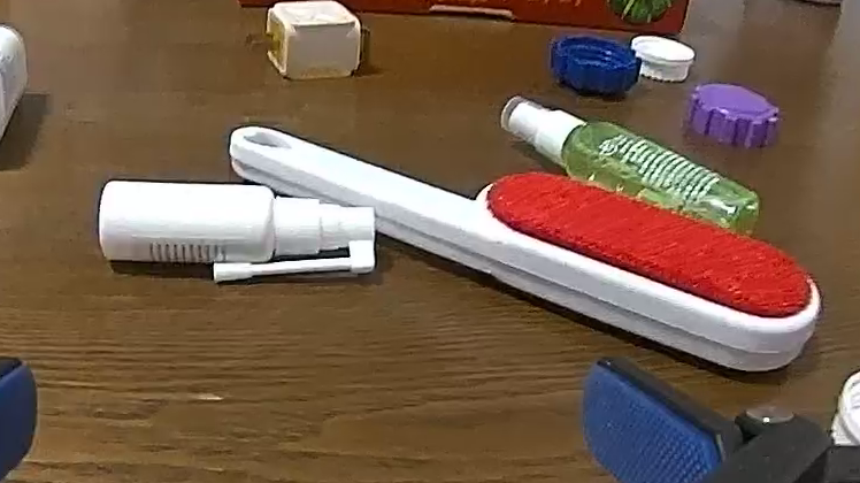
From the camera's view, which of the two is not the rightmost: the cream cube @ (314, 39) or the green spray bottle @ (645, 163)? the cream cube
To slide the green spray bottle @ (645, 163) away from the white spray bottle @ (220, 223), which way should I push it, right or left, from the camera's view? right
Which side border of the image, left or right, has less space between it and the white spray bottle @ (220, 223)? left
